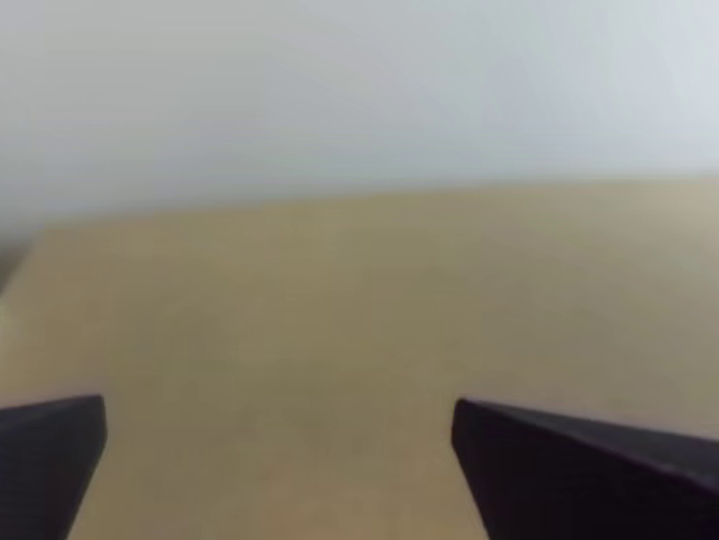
(1) Distance between the surface at (386, 528) and the surface at (118, 467) please
Solution: The distance is about 14.5 cm.
(2) If you measured from the camera, would the surface at (267, 424) or the surface at (371, 88) be closer?
Solution: The surface at (267, 424) is closer.
(3) Checking: how far is the surface at (299, 28) from my camera right now?
Solution: 58.4 cm.
